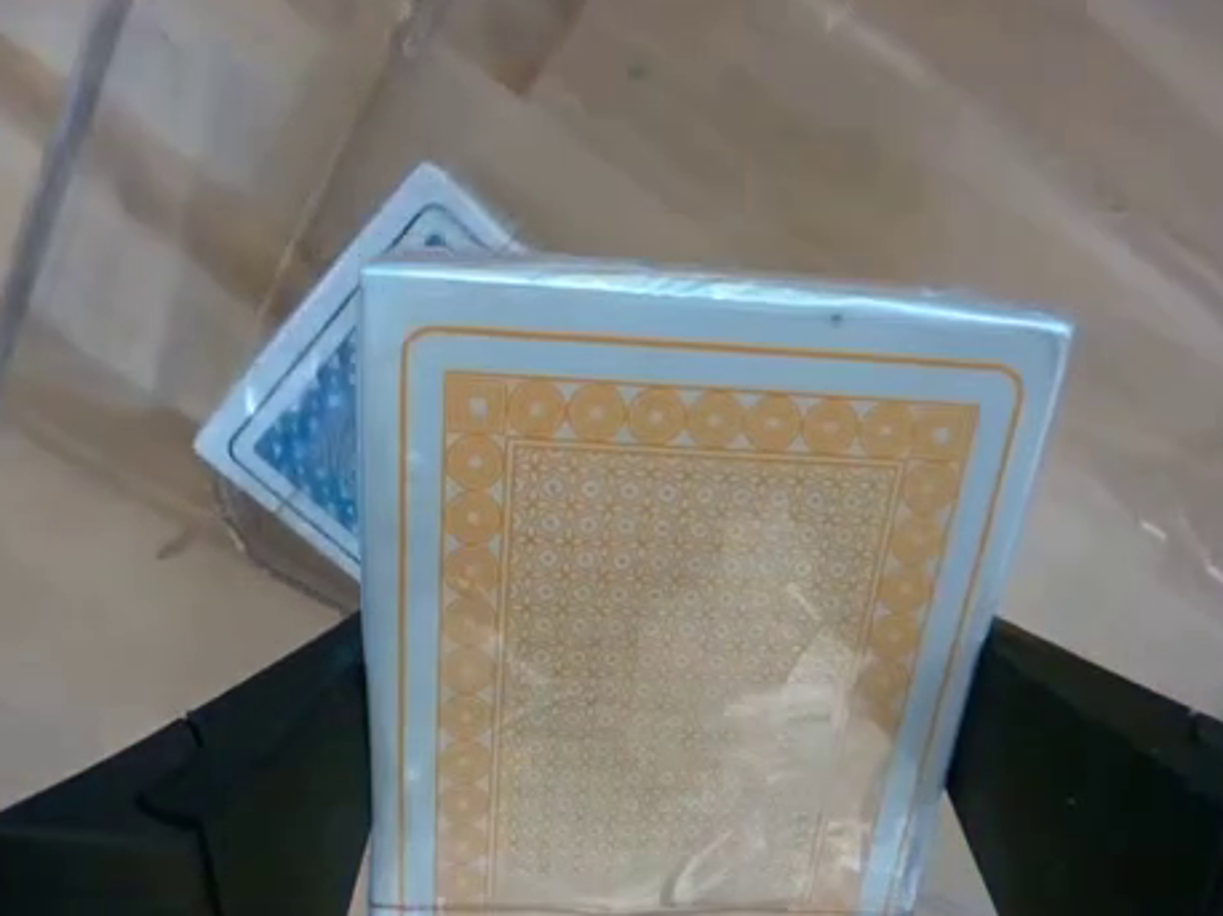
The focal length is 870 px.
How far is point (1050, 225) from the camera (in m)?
0.15
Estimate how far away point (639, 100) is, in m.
0.15
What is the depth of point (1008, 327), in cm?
8.1
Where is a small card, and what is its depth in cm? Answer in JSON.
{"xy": [700, 466], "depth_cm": 8.5}
